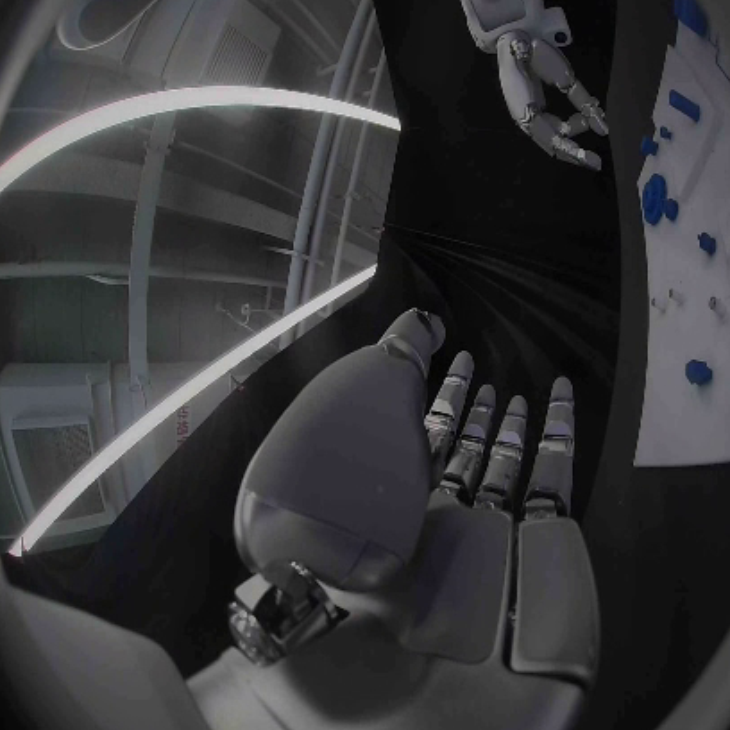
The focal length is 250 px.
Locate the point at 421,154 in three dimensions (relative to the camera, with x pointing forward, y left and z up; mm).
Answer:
(1365, -360, 1122)

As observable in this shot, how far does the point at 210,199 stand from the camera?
1660 mm

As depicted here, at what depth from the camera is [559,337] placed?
833mm

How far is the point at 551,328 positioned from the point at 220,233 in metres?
2.71

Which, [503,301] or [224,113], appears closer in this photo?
[503,301]

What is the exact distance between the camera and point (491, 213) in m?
1.14

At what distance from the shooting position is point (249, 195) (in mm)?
2098

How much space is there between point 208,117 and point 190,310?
1.49 metres

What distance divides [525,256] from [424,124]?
3.194 ft

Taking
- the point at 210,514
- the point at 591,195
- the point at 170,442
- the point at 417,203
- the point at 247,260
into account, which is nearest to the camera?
the point at 210,514

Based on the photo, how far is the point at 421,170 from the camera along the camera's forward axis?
4.558 ft

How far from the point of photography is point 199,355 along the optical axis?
7.736 feet

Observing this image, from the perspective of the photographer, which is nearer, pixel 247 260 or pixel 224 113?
pixel 224 113

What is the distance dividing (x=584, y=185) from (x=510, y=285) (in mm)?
627

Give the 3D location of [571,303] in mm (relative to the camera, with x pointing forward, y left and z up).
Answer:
(865, -953, 216)

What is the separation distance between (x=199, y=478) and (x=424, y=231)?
1507 mm

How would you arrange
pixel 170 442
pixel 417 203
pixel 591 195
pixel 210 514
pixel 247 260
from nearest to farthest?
pixel 210 514 → pixel 591 195 → pixel 417 203 → pixel 170 442 → pixel 247 260

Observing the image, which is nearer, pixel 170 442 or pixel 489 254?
pixel 489 254

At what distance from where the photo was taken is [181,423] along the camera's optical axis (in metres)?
1.97

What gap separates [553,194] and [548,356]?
731mm

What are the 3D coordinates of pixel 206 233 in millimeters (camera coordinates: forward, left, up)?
(1943, 1535, 968)

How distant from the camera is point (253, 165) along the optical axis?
201.1 centimetres

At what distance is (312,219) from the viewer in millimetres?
2530
